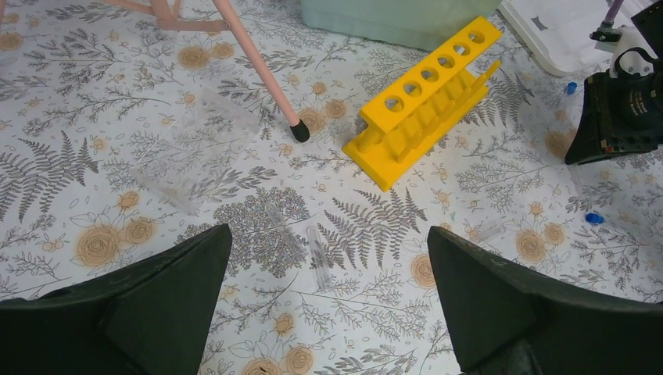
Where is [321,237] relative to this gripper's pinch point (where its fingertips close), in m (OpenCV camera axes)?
(-0.011, 0.034, 0.240)

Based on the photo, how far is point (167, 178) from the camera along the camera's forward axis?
0.387 meters

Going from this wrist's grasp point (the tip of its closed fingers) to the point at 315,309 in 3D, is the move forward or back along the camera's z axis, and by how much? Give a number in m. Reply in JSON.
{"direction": "forward", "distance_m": 0.212}

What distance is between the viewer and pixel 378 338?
36.0 cm

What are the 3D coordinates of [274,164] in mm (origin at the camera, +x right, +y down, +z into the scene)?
(-71, -33, 413)

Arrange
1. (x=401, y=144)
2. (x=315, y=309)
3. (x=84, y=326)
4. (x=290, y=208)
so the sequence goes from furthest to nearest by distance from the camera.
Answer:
1. (x=401, y=144)
2. (x=290, y=208)
3. (x=315, y=309)
4. (x=84, y=326)

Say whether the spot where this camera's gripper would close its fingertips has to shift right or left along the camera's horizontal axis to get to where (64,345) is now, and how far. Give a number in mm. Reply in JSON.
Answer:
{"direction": "left", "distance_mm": 45}

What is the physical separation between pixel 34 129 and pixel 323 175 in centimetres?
34.0

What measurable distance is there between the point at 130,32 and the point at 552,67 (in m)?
0.630

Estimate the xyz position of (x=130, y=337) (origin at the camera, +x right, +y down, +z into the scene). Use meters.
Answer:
(-0.046, 0.034, 0.076)

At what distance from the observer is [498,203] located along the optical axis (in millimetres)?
440

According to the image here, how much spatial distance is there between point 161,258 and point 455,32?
487 millimetres

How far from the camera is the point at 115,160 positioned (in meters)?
0.386

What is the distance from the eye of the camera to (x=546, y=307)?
6.8 cm

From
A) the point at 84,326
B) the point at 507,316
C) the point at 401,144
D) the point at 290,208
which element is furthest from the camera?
the point at 401,144

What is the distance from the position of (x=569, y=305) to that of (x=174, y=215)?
38.2cm

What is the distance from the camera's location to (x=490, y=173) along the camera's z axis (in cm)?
45.4

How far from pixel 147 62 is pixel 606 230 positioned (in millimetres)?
653

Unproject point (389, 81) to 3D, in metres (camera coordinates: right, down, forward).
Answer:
(0.082, -0.158, 0.484)

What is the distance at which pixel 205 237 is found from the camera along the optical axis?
12.4 centimetres

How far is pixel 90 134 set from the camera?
39.2 centimetres

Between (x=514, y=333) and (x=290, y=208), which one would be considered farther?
(x=290, y=208)

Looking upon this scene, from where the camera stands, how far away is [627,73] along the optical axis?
372 millimetres

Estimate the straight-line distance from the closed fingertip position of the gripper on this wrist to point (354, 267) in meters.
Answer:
0.245

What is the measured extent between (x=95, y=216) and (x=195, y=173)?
0.113 metres

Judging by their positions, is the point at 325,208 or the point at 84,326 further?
the point at 325,208
